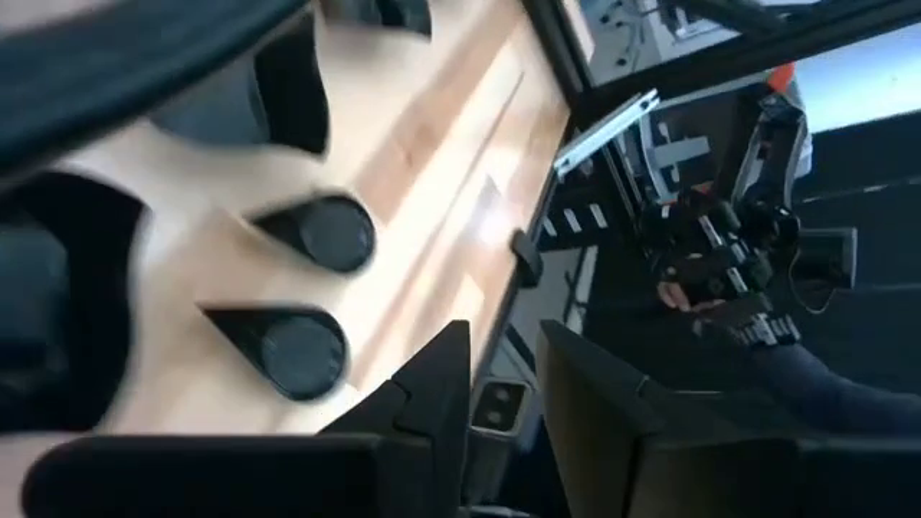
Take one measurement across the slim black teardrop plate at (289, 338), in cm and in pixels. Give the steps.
Actual span ≈ 3.9 cm
Opposite edges: (274, 307), (274, 384)
Apparent span = 384 − 307 = 77 px
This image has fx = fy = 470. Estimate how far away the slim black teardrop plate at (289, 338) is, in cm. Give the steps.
Depth = focal length × actual span / apparent span = 470 × 3.9 / 77 = 23.8 cm
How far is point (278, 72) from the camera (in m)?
0.238
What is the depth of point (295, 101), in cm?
24.1
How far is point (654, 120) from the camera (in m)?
2.250
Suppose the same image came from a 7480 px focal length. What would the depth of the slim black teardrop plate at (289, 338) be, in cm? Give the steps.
Depth = focal length × actual span / apparent span = 7480 × 3.9 / 77 = 378.9 cm
